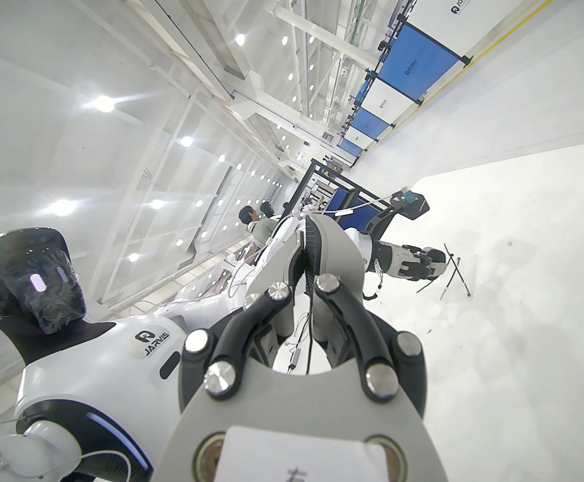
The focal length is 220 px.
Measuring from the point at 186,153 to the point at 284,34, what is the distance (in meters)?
3.32

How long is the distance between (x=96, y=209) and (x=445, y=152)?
189.14 inches

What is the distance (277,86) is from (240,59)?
1792mm

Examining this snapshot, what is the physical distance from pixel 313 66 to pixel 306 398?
726.0 centimetres

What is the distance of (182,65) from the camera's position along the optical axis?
3.15 metres

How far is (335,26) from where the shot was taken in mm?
4624

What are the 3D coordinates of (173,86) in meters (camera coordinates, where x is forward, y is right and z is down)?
(3.238, -1.981, -2.244)

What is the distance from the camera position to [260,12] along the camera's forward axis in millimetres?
3688

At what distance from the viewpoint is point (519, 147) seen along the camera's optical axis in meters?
1.33

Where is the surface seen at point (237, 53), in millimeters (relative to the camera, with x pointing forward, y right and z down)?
(3609, -1079, -3046)

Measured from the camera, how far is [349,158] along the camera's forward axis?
6053 millimetres

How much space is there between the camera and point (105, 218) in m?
3.33

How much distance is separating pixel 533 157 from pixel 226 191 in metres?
6.33

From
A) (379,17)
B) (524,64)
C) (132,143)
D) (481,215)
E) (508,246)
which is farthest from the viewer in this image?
(379,17)

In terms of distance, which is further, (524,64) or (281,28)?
(281,28)

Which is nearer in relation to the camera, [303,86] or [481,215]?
[481,215]

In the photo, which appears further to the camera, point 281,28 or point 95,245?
point 281,28

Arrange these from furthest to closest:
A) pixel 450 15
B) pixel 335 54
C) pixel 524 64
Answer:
1. pixel 335 54
2. pixel 450 15
3. pixel 524 64

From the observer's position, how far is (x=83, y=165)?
2.67 metres

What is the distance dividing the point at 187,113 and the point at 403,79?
13.197 ft

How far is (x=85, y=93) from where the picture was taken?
228.0 centimetres

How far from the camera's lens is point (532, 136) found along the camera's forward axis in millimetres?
1259

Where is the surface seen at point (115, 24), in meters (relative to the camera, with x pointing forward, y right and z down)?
(2.162, -2.122, -2.351)
